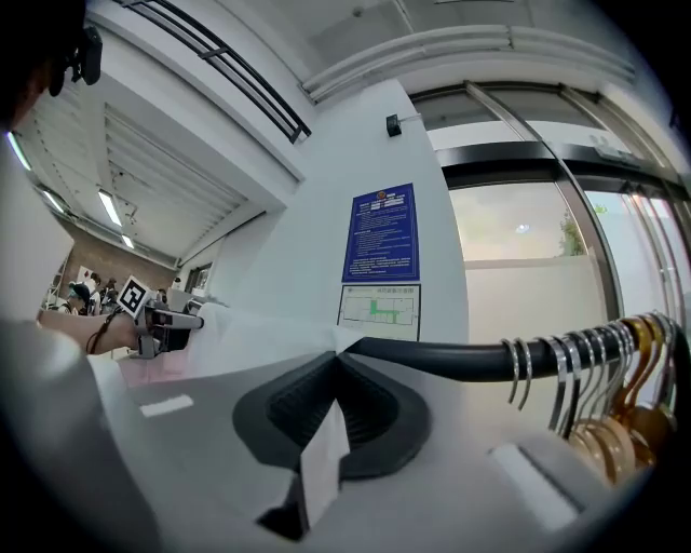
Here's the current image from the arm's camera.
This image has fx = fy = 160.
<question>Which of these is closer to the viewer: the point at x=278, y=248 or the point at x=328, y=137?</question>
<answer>point at x=278, y=248</answer>
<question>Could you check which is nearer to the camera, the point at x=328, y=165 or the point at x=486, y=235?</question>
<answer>point at x=486, y=235</answer>
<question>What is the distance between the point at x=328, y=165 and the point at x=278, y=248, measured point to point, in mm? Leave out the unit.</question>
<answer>711</answer>
